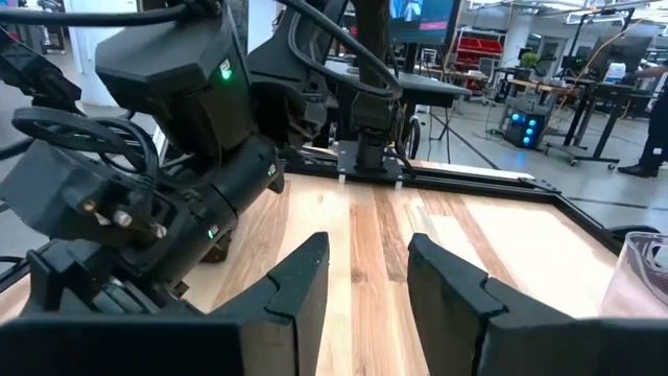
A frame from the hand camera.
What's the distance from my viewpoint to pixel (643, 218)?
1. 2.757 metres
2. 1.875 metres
1
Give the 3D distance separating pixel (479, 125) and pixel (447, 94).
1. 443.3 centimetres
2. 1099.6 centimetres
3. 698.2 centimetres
1
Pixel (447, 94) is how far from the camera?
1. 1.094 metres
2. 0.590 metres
1
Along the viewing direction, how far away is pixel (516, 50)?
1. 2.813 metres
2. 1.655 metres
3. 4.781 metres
3
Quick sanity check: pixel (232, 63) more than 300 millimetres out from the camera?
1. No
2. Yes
1
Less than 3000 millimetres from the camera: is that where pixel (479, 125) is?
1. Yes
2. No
2
